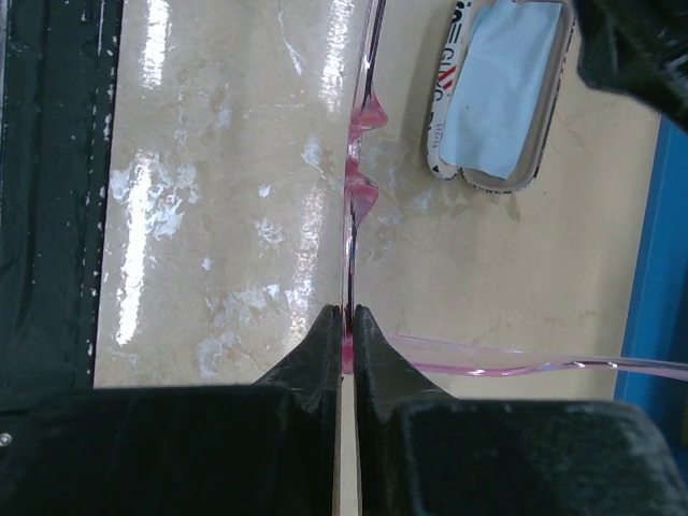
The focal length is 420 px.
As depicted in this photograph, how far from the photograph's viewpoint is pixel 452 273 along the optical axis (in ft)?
1.234

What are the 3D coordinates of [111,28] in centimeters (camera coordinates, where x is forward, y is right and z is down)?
(28.1, -16.2, -15.9)

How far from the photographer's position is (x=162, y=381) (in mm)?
322

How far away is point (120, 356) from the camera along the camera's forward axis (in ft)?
1.021

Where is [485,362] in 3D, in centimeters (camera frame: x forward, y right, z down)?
(39.5, 12.4, 9.2)

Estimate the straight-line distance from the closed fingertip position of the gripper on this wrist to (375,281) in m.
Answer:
0.210

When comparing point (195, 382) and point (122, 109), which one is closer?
point (122, 109)

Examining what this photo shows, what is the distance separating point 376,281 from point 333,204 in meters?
0.074

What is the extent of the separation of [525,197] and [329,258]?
0.624 feet

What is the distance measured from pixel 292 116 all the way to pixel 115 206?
0.473 feet

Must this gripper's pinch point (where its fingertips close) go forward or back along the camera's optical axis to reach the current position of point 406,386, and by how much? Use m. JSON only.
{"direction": "back", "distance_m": 0.069}

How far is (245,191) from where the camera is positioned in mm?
320

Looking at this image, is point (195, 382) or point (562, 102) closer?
point (195, 382)

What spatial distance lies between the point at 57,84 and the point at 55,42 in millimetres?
26

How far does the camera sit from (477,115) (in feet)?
1.126

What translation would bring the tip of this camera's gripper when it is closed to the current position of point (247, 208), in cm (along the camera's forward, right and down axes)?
(17.3, -7.8, -6.1)

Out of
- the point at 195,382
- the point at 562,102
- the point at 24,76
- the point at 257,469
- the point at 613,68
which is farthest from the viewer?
the point at 562,102

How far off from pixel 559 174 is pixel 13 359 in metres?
0.463

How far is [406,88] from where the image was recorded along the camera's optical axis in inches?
13.50

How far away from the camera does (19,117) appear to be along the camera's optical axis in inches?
10.65

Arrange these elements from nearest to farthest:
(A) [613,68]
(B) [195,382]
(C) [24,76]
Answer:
(A) [613,68] < (C) [24,76] < (B) [195,382]

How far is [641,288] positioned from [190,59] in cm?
46.0

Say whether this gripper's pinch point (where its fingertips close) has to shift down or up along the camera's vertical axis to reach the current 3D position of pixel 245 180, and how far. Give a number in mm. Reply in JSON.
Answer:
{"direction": "up", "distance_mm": 82}

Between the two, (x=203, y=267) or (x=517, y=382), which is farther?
(x=517, y=382)

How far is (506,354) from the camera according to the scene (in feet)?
1.318

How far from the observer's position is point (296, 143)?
32.5cm

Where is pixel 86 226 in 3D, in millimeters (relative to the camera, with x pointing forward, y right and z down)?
(291, -185, -27)
